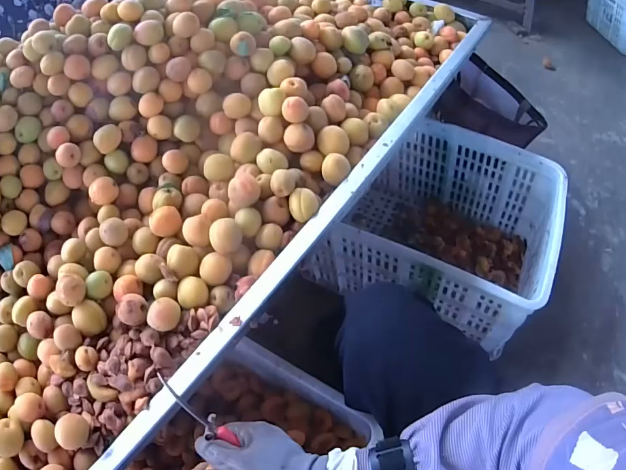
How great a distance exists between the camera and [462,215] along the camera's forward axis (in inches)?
40.06

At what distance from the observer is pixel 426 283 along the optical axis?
0.758 meters

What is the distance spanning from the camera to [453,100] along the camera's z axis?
0.941 meters

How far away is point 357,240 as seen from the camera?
779 mm

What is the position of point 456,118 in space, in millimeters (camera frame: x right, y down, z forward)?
(345, -276, 923)

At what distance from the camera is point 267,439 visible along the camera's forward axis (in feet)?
1.172

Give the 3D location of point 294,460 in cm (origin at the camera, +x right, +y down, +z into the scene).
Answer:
(-1.0, 20.0, 33.6)

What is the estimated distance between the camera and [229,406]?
716mm

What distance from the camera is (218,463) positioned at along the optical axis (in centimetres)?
32.6

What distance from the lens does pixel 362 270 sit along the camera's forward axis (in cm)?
83.7

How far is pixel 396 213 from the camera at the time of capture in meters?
1.102
